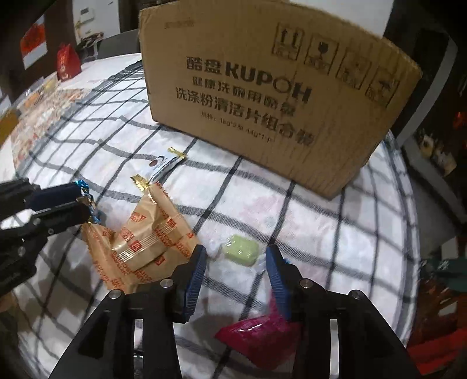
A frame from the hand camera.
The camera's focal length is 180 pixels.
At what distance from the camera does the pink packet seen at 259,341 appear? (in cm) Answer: The camera sees the pink packet seen at 259,341 at a depth of 8.6 cm.
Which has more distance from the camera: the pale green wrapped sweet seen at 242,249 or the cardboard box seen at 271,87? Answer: In terms of distance to the camera, between the cardboard box seen at 271,87 and the pale green wrapped sweet seen at 242,249 the larger belongs to the pale green wrapped sweet.
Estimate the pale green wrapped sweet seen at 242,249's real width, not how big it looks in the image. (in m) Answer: A gripper closing on the pale green wrapped sweet seen at 242,249 needs an opening of about 0.032 m.
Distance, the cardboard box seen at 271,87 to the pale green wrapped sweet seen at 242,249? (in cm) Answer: The real-world distance between the cardboard box seen at 271,87 and the pale green wrapped sweet seen at 242,249 is approximately 12.5 cm.
